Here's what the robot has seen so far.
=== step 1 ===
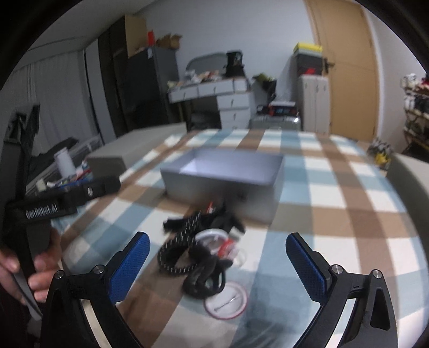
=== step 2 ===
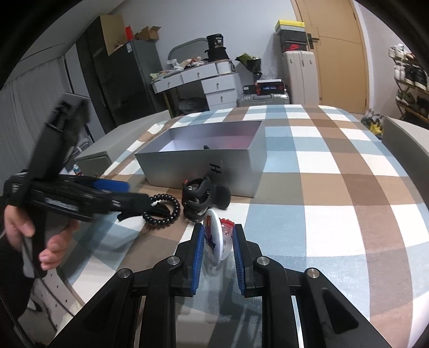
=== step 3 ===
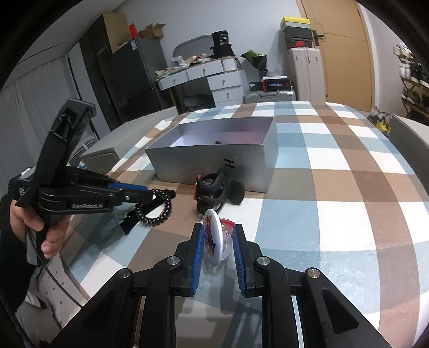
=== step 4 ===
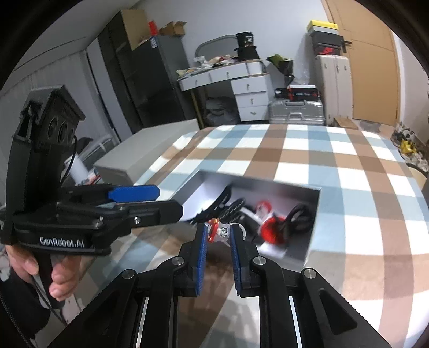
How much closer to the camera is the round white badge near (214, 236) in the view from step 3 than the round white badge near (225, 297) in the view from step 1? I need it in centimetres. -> 3.0 centimetres.
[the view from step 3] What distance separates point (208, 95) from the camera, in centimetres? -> 185.6 centimetres.
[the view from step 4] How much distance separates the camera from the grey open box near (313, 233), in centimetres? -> 12.5 centimetres.
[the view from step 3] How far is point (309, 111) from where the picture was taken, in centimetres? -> 38.5 centimetres.
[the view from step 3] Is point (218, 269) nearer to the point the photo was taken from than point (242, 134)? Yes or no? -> Yes.
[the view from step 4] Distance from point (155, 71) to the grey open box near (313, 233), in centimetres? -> 219.0 centimetres.
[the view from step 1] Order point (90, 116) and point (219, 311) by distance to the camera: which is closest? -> Point (219, 311).
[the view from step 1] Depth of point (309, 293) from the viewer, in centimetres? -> 6.6 centimetres.
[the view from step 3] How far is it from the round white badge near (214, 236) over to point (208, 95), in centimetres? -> 211.1 centimetres.
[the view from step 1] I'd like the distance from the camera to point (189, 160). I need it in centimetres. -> 32.0 centimetres.
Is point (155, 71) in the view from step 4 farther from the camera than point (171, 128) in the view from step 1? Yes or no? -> Yes.
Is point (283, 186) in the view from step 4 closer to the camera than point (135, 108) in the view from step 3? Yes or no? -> Yes.
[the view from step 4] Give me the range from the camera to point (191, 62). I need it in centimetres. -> 175.3 centimetres.
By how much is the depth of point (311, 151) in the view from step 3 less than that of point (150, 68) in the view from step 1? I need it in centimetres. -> 129.0 centimetres.
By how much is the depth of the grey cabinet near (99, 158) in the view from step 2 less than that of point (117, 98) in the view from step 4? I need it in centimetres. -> 167.8 centimetres.
